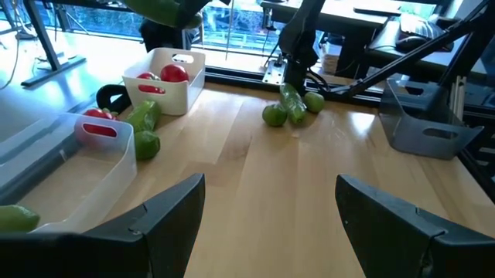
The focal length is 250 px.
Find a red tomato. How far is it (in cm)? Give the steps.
Pixel: (174, 73)
Edge pixels: (161, 72), (186, 72)
Size in pixels = 186 - 161 = 25 px
Physical size ≈ 5.9 cm
Distance from the camera = focal length × physical size / size in pixels = 250 × 5.9 / 25 = 59.0 cm
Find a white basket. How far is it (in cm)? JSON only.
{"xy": [175, 100], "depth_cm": 52.0}
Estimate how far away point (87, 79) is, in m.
2.551
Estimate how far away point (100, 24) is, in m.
3.438
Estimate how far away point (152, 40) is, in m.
2.326
